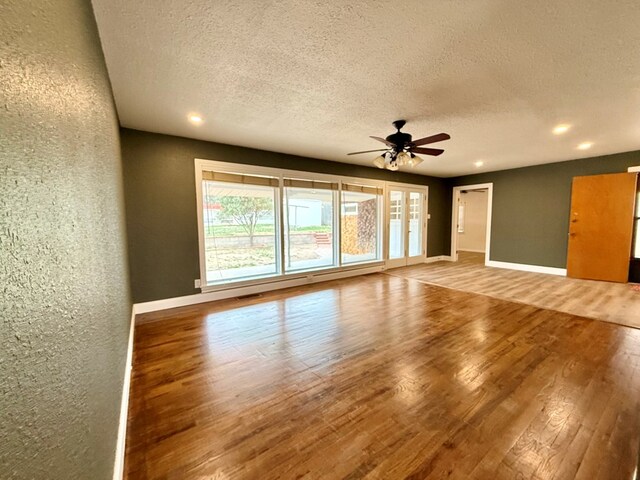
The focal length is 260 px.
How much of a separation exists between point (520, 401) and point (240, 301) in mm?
3419

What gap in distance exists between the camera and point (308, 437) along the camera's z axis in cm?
153

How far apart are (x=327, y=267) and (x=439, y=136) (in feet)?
10.7

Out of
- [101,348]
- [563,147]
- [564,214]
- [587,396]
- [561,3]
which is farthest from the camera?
[564,214]

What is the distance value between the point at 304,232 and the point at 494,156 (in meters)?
3.86

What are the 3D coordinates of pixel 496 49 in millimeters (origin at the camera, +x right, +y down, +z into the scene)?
(1229, -1326, 1841)

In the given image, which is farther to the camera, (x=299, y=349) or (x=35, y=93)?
(x=299, y=349)

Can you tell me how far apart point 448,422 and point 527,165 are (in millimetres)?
6369

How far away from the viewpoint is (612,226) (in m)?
4.86

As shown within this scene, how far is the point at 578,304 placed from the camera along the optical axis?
3.77m

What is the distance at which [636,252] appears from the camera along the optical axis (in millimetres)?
4859

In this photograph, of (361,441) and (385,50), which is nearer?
(361,441)

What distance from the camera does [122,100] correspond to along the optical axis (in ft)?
8.47

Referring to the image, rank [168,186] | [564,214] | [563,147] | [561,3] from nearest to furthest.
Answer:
[561,3] < [168,186] < [563,147] < [564,214]

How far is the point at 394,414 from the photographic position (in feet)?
5.57

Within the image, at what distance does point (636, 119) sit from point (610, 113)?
1.78 ft

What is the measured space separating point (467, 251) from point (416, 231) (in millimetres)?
3557

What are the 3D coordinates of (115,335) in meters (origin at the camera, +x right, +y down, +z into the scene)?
(-1.22, 0.57, 1.58)

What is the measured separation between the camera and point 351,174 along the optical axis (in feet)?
18.6

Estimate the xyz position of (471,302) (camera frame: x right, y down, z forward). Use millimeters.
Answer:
(2227, 919, 3887)

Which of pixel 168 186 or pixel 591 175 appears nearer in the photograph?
pixel 168 186

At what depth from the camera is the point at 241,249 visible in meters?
4.43

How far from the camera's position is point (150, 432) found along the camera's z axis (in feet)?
5.20
